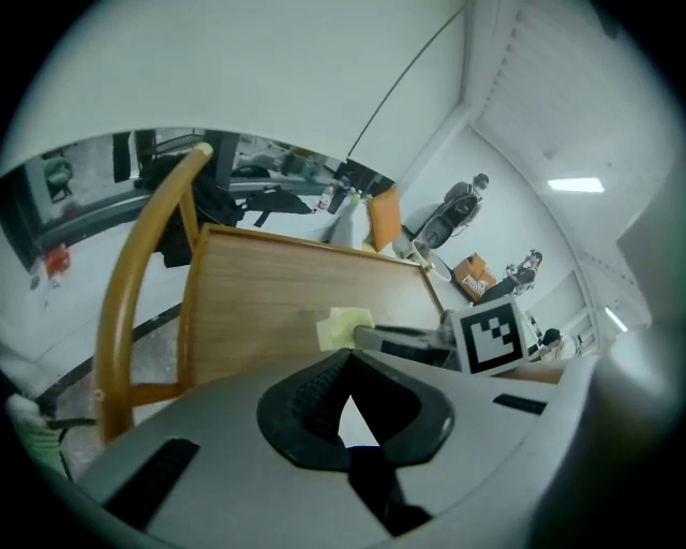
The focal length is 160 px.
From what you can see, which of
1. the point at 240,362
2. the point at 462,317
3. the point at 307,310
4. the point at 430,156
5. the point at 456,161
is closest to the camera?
the point at 462,317

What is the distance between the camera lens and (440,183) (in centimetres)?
277.3

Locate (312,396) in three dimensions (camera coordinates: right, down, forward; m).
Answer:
(-0.016, 0.061, 0.067)

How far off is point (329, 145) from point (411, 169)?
201.6cm

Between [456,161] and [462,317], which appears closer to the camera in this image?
[462,317]

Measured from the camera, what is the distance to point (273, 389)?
0.059 metres

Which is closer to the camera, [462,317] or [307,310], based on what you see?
[462,317]

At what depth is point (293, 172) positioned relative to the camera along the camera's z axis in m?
1.347

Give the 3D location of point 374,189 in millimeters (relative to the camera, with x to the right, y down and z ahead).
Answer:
(430, -1217, 2204)

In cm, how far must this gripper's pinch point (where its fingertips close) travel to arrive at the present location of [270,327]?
17.0

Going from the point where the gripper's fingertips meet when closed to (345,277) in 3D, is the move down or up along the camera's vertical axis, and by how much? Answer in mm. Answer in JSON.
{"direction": "up", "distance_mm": 42}

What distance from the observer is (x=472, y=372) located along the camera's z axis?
103 millimetres

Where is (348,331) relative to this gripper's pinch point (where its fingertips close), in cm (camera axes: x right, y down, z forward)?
(-0.3, 3.0, 10.6)

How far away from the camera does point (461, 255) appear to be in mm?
3142

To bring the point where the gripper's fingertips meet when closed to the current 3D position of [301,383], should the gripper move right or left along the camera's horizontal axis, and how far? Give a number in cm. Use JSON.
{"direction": "left", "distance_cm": 2.8}

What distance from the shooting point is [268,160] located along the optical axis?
1.137 meters

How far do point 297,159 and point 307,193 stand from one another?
1.455 feet

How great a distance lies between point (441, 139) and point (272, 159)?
2.465 m

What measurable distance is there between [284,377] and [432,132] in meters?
2.989

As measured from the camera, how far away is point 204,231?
0.222m

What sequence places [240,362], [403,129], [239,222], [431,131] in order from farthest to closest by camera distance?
[431,131]
[403,129]
[239,222]
[240,362]

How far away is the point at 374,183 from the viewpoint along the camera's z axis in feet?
7.224

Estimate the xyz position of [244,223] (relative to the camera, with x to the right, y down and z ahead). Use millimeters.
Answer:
(-469, -226, 669)

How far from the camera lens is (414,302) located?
44.1 centimetres

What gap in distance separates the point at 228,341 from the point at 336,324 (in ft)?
0.498

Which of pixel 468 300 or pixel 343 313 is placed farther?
pixel 468 300
